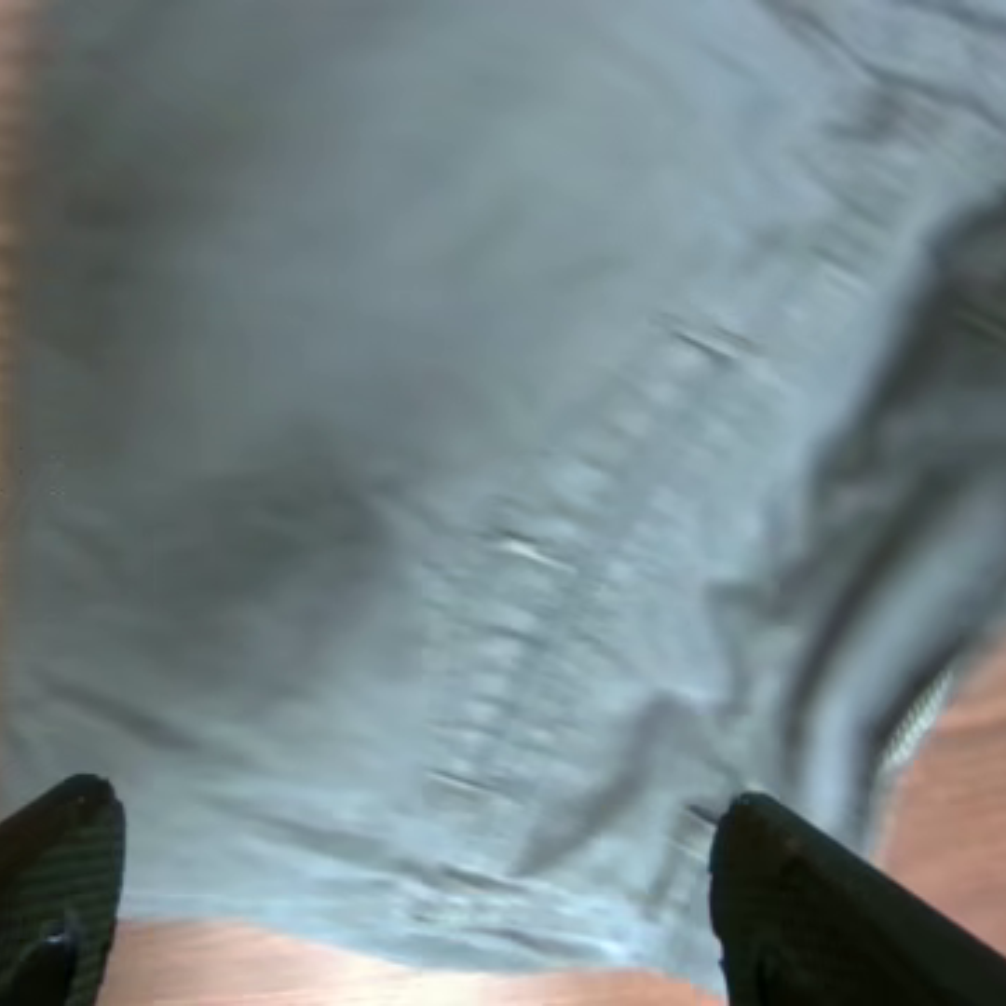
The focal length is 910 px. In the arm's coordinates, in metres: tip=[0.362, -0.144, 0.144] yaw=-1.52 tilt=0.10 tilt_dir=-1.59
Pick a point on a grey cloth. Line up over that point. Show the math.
Grey cloth: pixel (624, 361)
Where the gripper would land: (361, 370)
Gap right in the image ≈ 0.068 m
Gap up in the image ≈ 0.002 m
Image right, in the arm's axes = (cos(yaw), sin(yaw)) = (cos(-1.52), sin(-1.52)) = (0.051, -0.999)
Image up, in the arm's axes = (-sin(yaw), cos(yaw)) = (0.999, 0.051)
Move = gap right × image right + gap up × image up = 0.068 × (0.051, -0.999) + 0.002 × (0.999, 0.051) = (0.005, -0.068) m
Target = tip + move = (0.362, -0.144) + (0.005, -0.068) = (0.367, -0.212) m
Distance to move = √(0.005² + (-0.068)²) = 0.068 m
Lined up already (within 0.02 m)? 0.068 ≥ 0.02, so no
